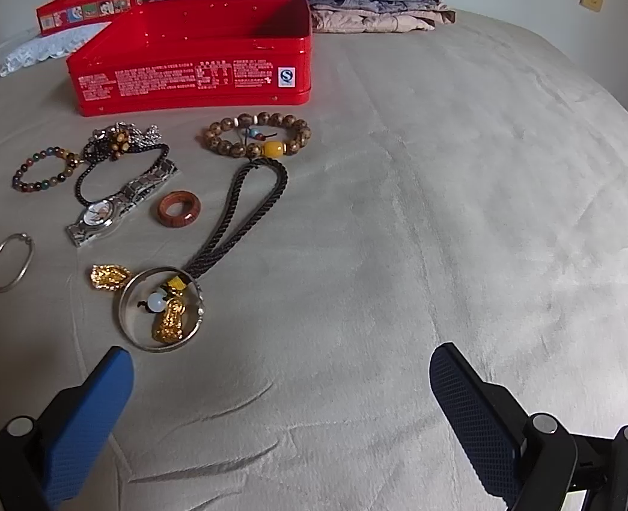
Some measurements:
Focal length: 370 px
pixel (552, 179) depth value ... 28.8cm
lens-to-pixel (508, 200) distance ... 26.2cm
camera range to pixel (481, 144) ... 30.8cm
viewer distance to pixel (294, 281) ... 20.6cm
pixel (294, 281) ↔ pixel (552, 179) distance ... 26.3cm
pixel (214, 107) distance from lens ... 32.5cm
